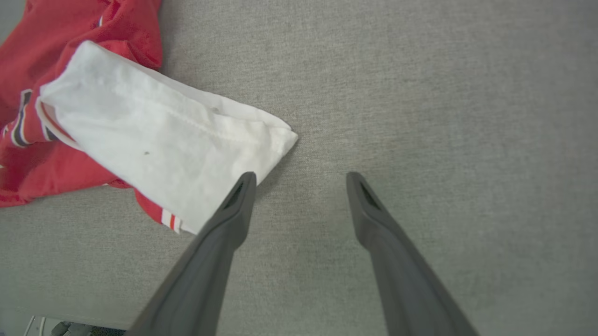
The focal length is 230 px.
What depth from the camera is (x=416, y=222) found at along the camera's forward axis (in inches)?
5.60

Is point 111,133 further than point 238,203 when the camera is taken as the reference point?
Yes

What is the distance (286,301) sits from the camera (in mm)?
152

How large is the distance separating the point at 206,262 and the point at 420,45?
0.17m

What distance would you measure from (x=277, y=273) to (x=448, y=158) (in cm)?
13.3

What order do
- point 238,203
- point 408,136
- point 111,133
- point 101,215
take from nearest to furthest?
point 238,203 → point 111,133 → point 408,136 → point 101,215

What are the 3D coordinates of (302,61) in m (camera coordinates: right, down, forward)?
(0.003, -0.071, 0.157)

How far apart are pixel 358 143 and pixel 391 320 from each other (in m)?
0.10

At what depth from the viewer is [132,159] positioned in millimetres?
123

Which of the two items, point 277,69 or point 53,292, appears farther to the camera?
point 53,292

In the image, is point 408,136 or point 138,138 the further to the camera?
point 408,136

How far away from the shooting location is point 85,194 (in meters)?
0.18

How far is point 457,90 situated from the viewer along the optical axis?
0.464 ft

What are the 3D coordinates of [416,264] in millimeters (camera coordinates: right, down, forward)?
(34, 29, 65)

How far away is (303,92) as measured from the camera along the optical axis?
0.16 m

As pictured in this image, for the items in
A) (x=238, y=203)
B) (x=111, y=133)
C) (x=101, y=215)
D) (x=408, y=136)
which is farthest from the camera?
(x=101, y=215)

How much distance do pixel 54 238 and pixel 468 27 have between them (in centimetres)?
35.7

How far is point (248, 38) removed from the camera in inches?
6.53

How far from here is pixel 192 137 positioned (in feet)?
0.42

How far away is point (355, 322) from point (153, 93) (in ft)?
0.62

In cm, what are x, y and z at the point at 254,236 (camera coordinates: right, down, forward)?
(-3.0, 4.9, 15.5)

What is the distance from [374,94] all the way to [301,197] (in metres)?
0.08

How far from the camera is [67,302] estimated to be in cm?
18.8
